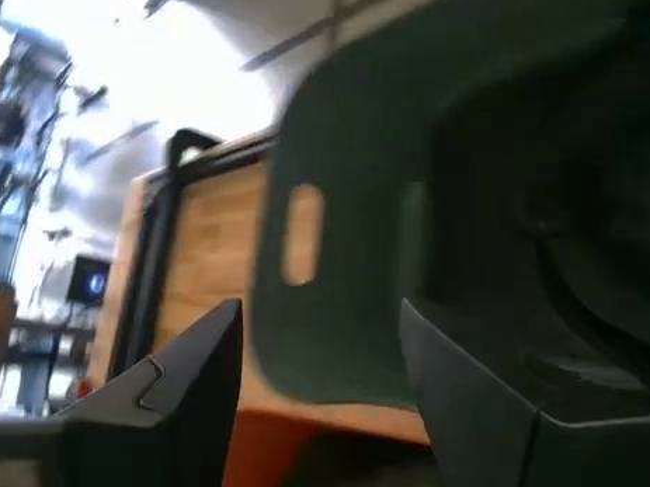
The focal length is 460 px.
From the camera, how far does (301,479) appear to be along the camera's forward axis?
234mm

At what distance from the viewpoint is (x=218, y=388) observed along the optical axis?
0.247ft

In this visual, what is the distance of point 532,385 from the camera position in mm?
68

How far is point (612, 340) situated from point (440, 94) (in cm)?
16.0

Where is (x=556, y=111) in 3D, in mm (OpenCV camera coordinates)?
(128, -74, 264)

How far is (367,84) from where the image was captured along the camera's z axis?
27.5 centimetres

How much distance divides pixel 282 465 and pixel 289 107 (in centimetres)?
20.4

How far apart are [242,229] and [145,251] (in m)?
0.204

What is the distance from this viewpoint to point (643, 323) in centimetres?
22.2

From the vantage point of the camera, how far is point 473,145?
0.293 m

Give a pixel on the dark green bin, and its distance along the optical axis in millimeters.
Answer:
[330, 317], 278 millimeters

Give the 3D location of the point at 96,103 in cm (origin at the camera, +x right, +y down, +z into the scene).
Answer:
(-178.9, -109.8, 342.0)

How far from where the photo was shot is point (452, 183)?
0.306 meters

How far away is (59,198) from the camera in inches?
128.37

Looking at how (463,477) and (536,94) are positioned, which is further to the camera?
(536,94)

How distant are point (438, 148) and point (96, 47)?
3949mm

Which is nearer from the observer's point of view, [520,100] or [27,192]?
[520,100]

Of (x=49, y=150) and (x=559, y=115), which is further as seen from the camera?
(x=49, y=150)
